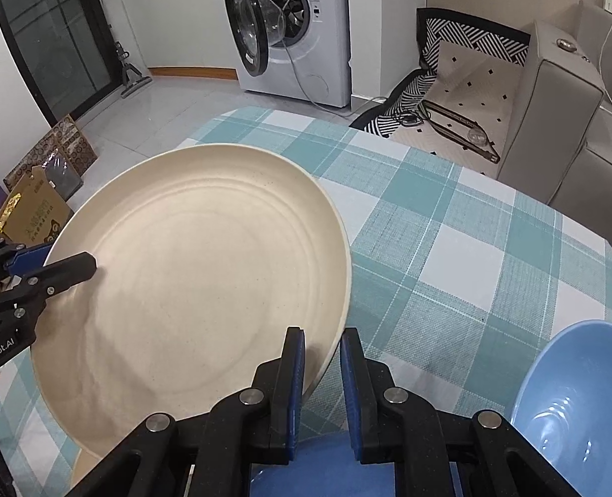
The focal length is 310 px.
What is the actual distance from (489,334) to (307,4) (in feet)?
3.900

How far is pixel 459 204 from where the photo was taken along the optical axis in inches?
12.39

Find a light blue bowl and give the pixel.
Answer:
(591, 422)

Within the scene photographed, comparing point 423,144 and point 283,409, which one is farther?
point 423,144

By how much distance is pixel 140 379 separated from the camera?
13.9cm

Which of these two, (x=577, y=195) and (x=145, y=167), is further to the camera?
(x=577, y=195)

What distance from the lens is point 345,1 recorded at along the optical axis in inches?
32.74

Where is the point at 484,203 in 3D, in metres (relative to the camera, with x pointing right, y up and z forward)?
(0.207, 0.055, 0.312)

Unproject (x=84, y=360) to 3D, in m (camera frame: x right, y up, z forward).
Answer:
(-0.139, -0.067, 0.145)

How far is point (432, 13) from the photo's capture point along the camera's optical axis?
1.024 metres

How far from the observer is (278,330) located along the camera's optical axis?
14.4 cm

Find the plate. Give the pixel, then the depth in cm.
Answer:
(201, 287), 16.6 cm

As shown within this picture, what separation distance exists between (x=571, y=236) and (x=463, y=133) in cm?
96.6

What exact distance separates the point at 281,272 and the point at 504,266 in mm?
238

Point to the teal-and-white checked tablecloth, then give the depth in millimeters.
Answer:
(446, 237), 294 millimeters

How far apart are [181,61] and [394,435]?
2255 mm

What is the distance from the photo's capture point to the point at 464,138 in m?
1.047

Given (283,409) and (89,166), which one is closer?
(283,409)

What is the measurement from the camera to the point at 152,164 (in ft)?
0.643

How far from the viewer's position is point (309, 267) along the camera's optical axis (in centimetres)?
15.6
